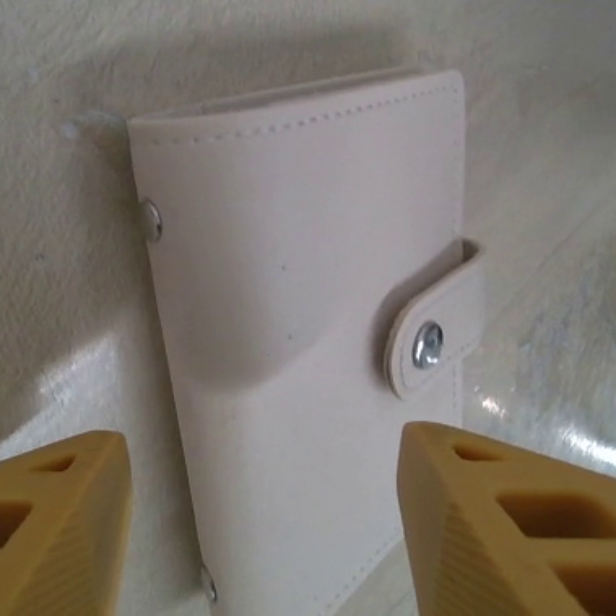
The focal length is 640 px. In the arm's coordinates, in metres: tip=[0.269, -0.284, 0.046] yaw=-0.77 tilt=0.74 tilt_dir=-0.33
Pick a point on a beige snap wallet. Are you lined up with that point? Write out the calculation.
Beige snap wallet: at (301, 324)
Going straight down, the gripper lands at: (198, 414)
Gap right in the picture ≈ 0.017 m
Gap up in the picture ≈ 0.014 m
Picture right, in the arm's axes = (cos(yaw), sin(yaw)) = (cos(-0.77), sin(-0.77)) = (0.718, -0.696)
Picture up, in the arm's axes = (-sin(yaw), cos(yaw)) = (0.696, 0.718)
Move = gap right * picture right + gap up * picture up = 0.017 * (0.718, -0.696) + 0.014 * (0.696, 0.718) = (0.022, -0.002) m
Goal = tip + move = (0.269, -0.284) + (0.022, -0.002) = (0.291, -0.286) m
Distance to move = sqrt(0.022^2 + (-0.002)^2) = 0.022 m
Lined up (within 0.02 m)? 0.022 >= 0.02, so no
